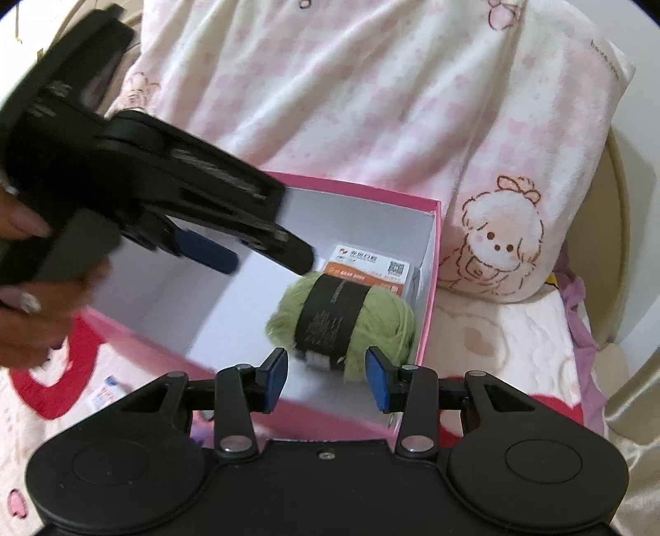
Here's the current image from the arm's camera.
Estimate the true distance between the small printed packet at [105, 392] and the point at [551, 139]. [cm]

50.3

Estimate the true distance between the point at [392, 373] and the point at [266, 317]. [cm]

22.6

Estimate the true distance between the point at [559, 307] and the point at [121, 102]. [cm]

64.2

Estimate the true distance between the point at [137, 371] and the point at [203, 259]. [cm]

16.9

